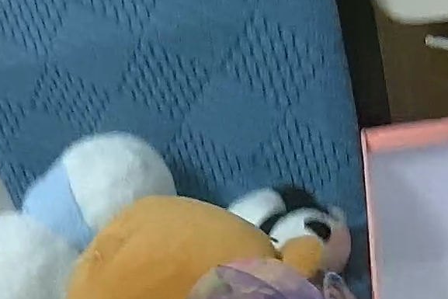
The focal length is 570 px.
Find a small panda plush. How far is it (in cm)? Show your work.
Pixel: (287, 214)
Opposite edges: (244, 195), (350, 248)
Apparent size = sqrt((350 - 244)^2 + (248 - 195)^2) = 119 px
Physical size ≈ 8.7 cm
Distance from the camera = focal length * physical size / apparent size = 570 * 8.7 / 119 = 41.7 cm
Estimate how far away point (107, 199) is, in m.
0.389
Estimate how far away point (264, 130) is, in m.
0.422
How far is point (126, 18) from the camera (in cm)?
38.2
